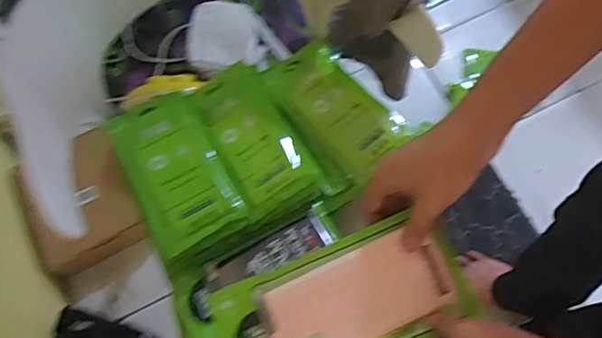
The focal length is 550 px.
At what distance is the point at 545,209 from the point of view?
1.137m

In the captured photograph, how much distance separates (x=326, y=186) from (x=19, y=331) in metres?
0.609

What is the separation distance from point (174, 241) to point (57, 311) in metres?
0.510

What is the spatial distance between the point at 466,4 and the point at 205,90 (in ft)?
3.030

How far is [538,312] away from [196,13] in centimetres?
103.0

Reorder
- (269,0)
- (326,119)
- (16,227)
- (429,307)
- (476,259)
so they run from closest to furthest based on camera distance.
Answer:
(429,307)
(326,119)
(16,227)
(476,259)
(269,0)

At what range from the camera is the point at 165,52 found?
136.8 centimetres

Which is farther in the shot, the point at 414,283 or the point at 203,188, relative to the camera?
the point at 203,188

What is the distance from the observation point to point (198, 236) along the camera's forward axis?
64.5 centimetres

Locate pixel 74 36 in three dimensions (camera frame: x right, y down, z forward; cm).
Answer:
(-27.3, -16.0, 65.5)

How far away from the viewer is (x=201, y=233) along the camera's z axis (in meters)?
0.647

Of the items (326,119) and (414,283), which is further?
(326,119)

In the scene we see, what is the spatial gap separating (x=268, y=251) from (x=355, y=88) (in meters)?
0.260

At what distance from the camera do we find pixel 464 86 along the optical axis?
1.322 metres

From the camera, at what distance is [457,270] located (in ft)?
3.789

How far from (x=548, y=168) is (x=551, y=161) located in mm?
15

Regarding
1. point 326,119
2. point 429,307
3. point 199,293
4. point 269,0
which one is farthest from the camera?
point 269,0

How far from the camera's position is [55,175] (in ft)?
1.960

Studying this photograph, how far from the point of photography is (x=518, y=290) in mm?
1131

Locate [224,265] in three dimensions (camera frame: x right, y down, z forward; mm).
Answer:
(-96, 122, 689)

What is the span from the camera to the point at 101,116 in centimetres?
70.5

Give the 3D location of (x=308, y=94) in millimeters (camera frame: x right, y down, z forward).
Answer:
(10, -103, 751)

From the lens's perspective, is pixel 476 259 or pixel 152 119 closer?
pixel 152 119
